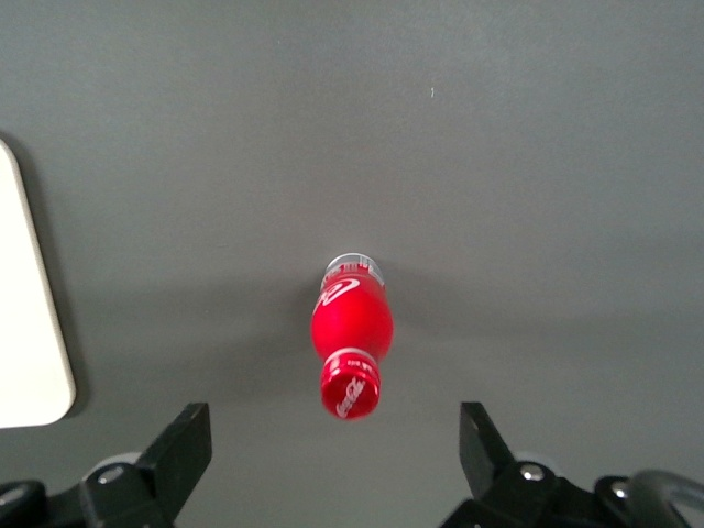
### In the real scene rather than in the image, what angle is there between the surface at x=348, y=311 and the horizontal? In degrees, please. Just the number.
71

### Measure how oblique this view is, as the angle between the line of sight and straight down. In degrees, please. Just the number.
13

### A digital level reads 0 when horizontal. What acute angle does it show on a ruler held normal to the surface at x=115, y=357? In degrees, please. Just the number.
90

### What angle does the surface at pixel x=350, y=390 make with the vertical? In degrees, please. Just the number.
89

